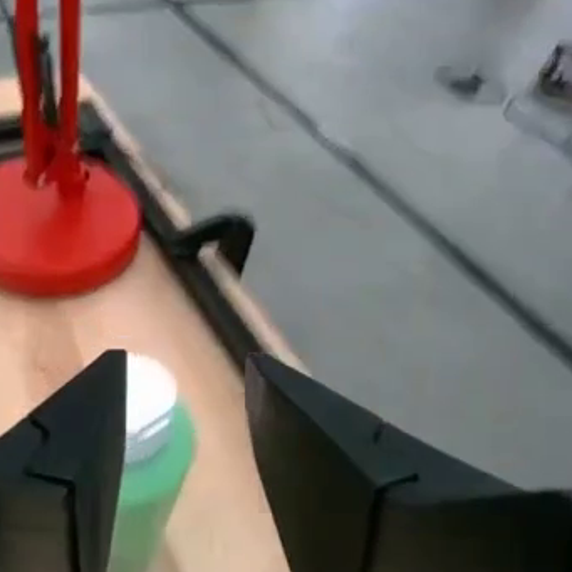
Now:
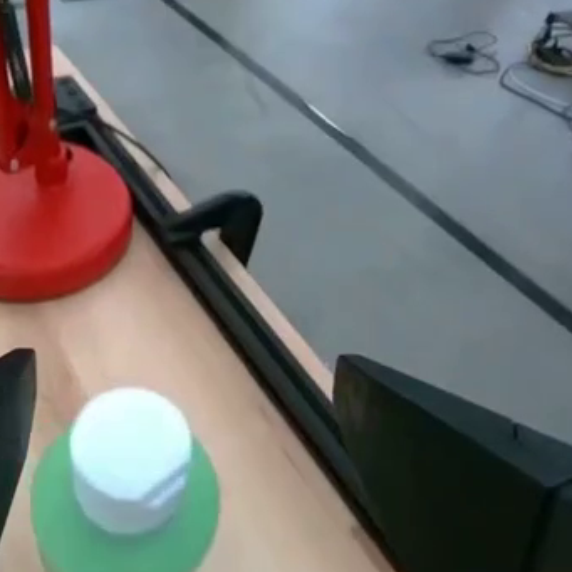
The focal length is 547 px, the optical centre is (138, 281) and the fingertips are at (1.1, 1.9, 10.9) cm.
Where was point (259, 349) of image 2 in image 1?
[241, 349]
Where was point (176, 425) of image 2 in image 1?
[166, 383]
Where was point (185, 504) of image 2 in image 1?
[169, 444]
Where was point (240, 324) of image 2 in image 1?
[229, 328]
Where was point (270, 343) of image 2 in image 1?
[252, 343]
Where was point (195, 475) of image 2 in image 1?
[176, 426]
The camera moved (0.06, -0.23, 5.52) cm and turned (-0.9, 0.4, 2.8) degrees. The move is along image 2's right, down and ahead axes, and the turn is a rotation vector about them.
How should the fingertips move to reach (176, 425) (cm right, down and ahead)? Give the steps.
Match in image 1: (166, 383)
Lens distortion: small
With the camera's turn undone = (166, 383) rotated by (0.9, -0.4, -2.8) degrees = (167, 373)
Shift in y = 373 - 425 = -52 px
Pixels from centre = 373 - 281 = 92 px
Depth = (focal length × move down - pixels from centre × move ahead) / shift = (547 × (-0.23) - 92 × 5.52) / (-52) = (-125.81 - 507.84) / (-52) = -633.65 / (-52) = 12.2 cm
Right of the camera = (x - centre x) × depth / focal length = (176 - 138) × 12.2 / 547 = 0.8 cm
Down from the camera = (y - centre y) × depth / focal length = (425 - 281) × 12.2 / 547 = 3.2 cm
From the fingertips = (right, down, depth) - fingertips = (0.8, 3.2, 12.2) - (1.1, 1.9, 10.9) = (-0.3, 1.3, 1.3) cm
Between the fingers? maybe
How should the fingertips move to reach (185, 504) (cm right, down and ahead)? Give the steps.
Match in image 1: (169, 444)
Lens distortion: small
With the camera's turn undone = (169, 444) rotated by (0.9, -0.4, -2.8) degrees = (173, 433)
Shift in y = 433 - 504 = -71 px
Pixels from centre = 433 - 281 = 152 px
Depth = (focal length × move down - pixels from centre × move ahead) / shift = (547 × (-0.23) - 152 × 5.52) / (-71) = (-125.81 - 839.04) / (-71) = -964.85 / (-71) = 13.6 cm
Right of the camera = (x - centre x) × depth / focal length = (185 - 138) × 13.6 / 547 = 1.2 cm
Down from the camera = (y - centre y) × depth / focal length = (504 - 281) × 13.6 / 547 = 5.5 cm
From the fingertips = (right, down, depth) - fingertips = (1.2, 5.5, 13.6) - (1.1, 1.9, 10.9) = (0.1, 3.6, 2.7) cm
Between the fingers? no
